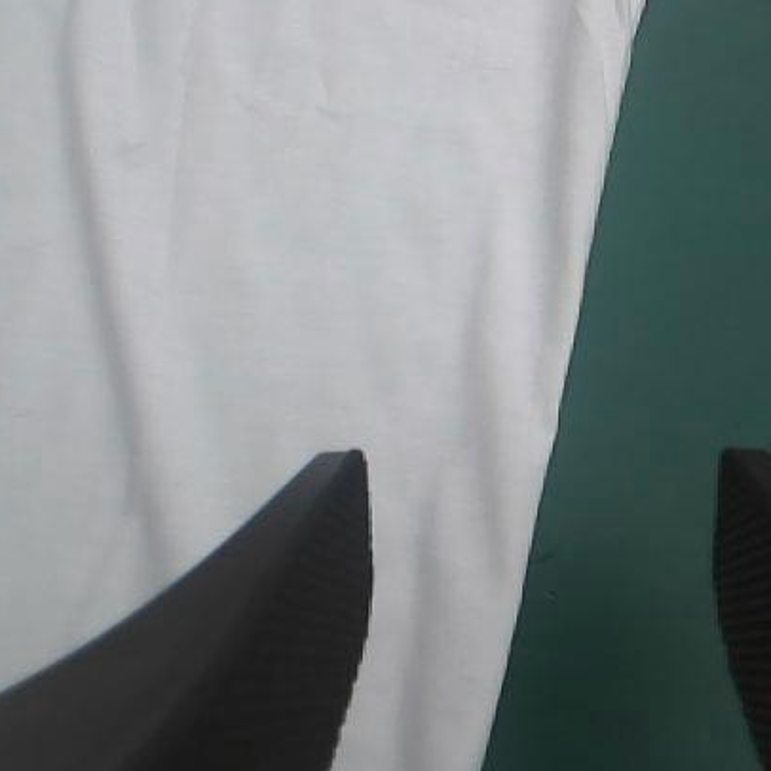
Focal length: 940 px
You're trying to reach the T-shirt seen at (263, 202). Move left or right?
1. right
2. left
2

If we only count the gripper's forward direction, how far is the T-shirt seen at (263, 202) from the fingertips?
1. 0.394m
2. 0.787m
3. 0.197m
3

